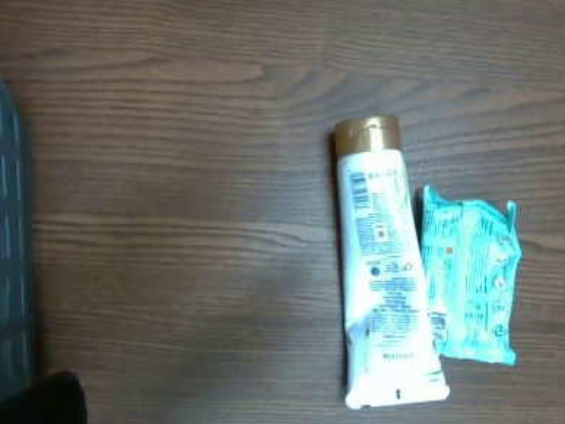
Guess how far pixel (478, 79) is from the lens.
Pixel (478, 79) sits about 380 mm away.
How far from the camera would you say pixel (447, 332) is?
The depth is 341 mm.
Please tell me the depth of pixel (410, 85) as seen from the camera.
The camera is 378 mm from pixel (410, 85).
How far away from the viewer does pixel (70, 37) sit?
Pixel (70, 37) sits about 372 mm away.
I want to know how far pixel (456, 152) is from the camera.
Pixel (456, 152) sits about 375 mm away.
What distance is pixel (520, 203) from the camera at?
Roughly 374 mm.
